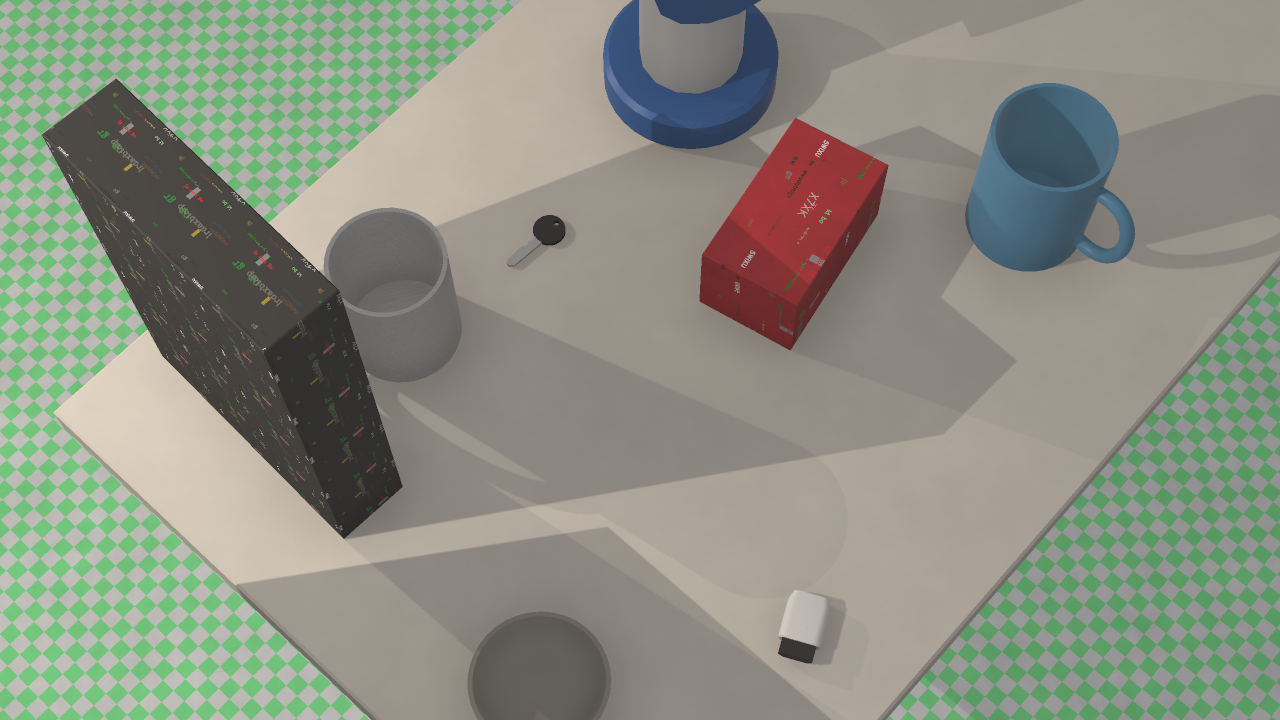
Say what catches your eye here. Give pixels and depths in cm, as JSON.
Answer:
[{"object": "mug", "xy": [392, 279], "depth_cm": 128.0}, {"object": "bowl", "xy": [539, 671], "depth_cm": 116.5}]

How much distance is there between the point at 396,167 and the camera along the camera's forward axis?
1.326 meters

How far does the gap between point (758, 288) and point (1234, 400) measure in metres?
1.026

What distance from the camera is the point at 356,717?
191.1 cm

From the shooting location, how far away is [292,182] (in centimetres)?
218.1

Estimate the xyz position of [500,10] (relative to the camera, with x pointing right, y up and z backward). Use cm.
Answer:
(-17.0, 42.5, -228.4)

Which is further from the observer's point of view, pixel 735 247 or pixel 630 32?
pixel 630 32

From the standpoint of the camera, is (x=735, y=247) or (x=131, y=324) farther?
(x=131, y=324)

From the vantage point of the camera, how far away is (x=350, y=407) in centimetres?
107.8

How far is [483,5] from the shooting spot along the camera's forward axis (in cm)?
228.7

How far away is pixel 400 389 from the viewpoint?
1.252 m

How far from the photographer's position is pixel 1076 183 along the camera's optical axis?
50.99 inches

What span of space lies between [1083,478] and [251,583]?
0.541 m

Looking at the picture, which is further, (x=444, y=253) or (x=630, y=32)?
(x=630, y=32)

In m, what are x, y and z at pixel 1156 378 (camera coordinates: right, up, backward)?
(0.345, -0.012, -1.253)

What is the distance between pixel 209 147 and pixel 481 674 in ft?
3.964

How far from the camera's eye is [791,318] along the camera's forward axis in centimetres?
122.2

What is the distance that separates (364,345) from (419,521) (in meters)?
0.119
